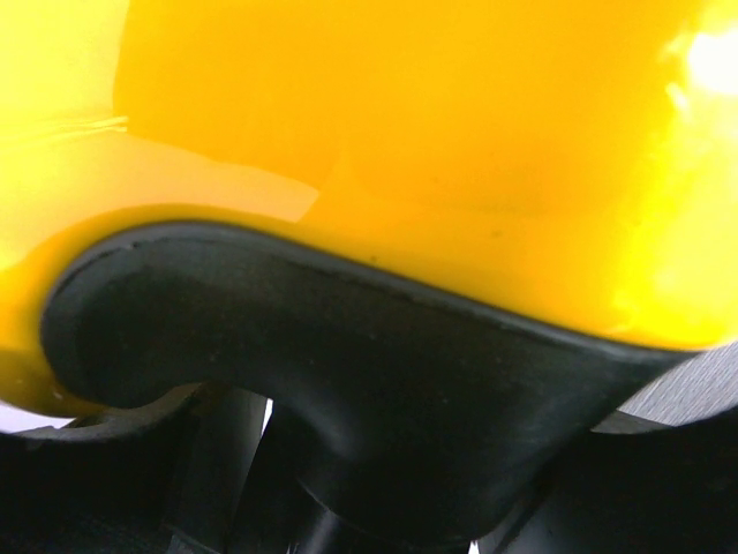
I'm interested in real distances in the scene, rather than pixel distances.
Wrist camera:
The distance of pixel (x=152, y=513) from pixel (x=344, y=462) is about 13 millimetres.
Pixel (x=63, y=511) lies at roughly 30 millimetres from the camera.
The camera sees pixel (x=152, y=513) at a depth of 30 millimetres.
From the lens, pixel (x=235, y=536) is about 29 millimetres away.
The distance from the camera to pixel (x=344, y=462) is 31 millimetres.
